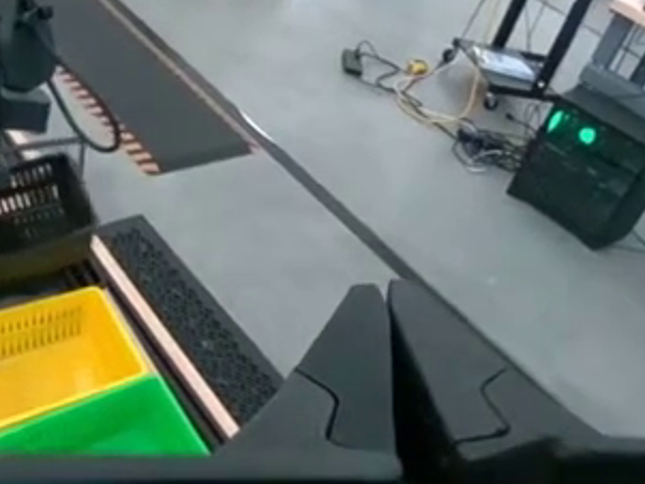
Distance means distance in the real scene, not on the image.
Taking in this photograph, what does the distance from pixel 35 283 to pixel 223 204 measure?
5.507 ft

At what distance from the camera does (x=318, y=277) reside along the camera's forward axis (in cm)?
224.6

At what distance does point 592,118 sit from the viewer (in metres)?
2.697

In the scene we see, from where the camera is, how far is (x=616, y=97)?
2.834 m

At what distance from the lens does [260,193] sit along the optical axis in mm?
2498

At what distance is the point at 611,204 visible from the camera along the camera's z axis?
2.740 m

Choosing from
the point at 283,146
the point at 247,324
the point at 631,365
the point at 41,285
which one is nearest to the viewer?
the point at 41,285

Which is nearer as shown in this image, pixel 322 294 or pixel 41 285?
pixel 41 285

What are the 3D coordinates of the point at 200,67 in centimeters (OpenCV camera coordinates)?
(-56.1, -80.3, 313.2)

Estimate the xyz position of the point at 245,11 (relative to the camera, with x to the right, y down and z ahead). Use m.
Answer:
(-0.427, -1.274, 3.753)

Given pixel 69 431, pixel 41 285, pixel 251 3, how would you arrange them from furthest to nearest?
1. pixel 251 3
2. pixel 41 285
3. pixel 69 431

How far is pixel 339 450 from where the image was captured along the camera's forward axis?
0.059 m

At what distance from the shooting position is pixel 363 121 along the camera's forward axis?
315.2cm

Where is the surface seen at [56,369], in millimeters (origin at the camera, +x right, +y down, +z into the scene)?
(-253, 121, 661)

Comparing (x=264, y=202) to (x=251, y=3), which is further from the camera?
(x=251, y=3)

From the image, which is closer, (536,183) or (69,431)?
(69,431)

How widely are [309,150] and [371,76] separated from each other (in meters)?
0.914

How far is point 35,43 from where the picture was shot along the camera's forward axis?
0.542 metres

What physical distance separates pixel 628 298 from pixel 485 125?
46.04 inches

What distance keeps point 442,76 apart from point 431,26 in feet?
2.250

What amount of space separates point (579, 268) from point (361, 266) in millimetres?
931

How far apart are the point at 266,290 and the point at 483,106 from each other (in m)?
1.978

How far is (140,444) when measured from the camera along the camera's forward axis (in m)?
0.626
